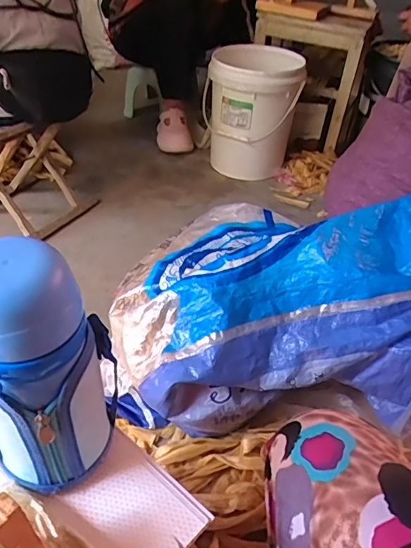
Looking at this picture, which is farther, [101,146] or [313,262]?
[101,146]

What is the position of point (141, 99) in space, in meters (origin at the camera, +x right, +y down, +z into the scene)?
(-0.261, -0.714, 1.942)

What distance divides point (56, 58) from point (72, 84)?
6.6 cm

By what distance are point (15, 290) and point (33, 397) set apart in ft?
0.281

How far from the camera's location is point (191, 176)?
5.037 ft

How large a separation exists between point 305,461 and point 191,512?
0.108 metres

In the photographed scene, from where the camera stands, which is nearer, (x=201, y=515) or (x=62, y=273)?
(x=62, y=273)

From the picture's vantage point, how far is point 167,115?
1667mm

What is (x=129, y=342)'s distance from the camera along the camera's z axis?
0.720 metres

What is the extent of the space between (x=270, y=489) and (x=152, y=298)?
37.6 centimetres

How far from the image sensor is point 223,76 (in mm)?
1367

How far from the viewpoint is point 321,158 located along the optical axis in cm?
158.4

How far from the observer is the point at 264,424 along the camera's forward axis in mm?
778

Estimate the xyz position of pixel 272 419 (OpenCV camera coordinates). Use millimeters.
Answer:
(111, 241, 775)

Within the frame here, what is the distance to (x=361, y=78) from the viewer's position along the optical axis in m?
1.448

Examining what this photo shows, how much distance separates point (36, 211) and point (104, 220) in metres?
0.201

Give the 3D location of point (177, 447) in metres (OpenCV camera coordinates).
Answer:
(-0.046, 0.290, 0.779)

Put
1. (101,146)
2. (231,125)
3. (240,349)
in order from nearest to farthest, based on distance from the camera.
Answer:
(240,349) < (231,125) < (101,146)

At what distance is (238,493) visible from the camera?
70.1cm

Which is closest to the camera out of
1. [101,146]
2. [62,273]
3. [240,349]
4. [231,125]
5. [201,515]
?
[62,273]

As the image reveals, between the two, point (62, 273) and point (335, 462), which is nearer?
point (62, 273)

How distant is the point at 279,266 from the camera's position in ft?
2.304

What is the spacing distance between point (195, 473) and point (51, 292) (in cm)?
57.4
